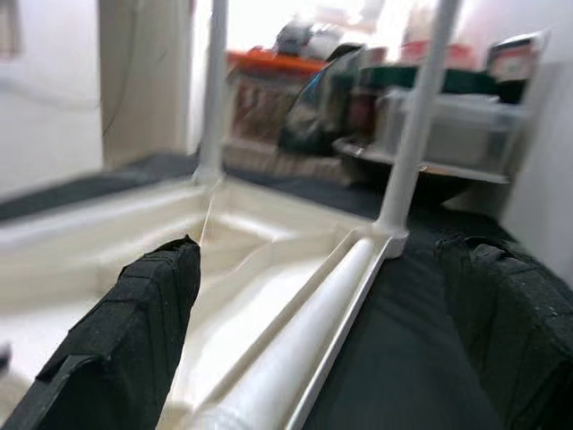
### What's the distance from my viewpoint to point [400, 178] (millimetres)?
424 millimetres

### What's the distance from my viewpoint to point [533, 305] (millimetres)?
66 millimetres

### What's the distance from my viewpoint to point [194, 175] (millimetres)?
557 millimetres

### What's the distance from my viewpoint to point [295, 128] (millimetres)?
1063 millimetres

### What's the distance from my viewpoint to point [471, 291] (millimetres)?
85 millimetres

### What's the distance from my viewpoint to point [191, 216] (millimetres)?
489 millimetres

